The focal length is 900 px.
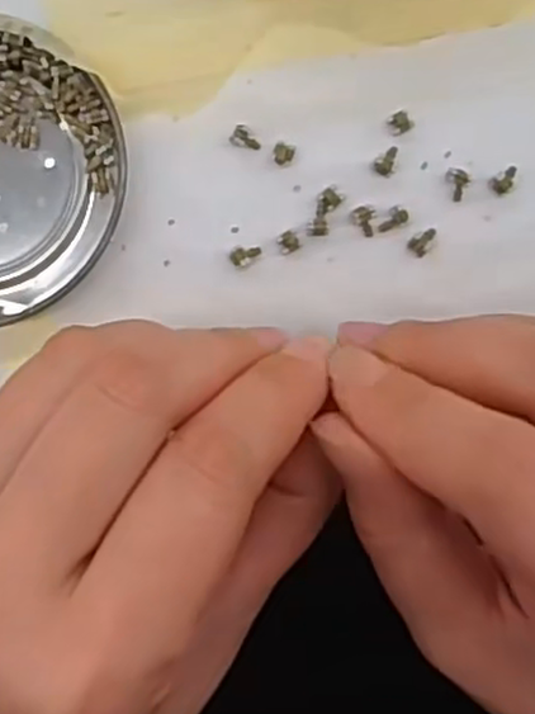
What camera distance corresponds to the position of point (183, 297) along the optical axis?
234 mm

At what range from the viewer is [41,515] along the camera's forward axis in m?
0.15

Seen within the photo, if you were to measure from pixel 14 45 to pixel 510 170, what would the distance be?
0.13 m

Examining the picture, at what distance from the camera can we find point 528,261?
0.24 metres

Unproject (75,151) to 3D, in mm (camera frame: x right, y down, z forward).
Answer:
(-51, -54, 229)

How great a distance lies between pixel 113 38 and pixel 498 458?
14.9 cm

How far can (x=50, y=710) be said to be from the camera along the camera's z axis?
0.14 metres

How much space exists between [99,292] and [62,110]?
4.9cm

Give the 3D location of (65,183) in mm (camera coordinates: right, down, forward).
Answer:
(-53, -46, 230)

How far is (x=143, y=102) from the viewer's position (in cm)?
22.9

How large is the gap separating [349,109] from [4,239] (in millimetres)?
97

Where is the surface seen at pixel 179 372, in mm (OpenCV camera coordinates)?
(-16, 2, 163)

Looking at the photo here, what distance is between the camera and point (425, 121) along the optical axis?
0.23m

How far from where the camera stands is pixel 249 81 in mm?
231

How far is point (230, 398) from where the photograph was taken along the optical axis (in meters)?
0.17

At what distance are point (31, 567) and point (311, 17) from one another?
15.8 centimetres

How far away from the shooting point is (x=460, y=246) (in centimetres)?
23.7

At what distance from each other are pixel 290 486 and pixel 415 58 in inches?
4.69
